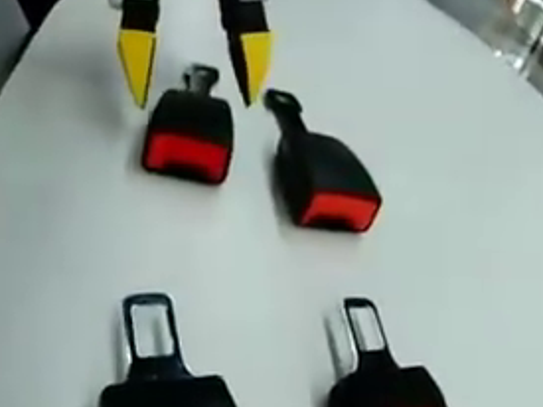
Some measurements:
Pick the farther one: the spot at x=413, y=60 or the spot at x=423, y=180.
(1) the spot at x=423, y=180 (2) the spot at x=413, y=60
2
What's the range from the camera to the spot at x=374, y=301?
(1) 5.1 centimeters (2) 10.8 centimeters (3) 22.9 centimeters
3
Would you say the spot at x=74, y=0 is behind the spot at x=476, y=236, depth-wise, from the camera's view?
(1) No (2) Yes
2
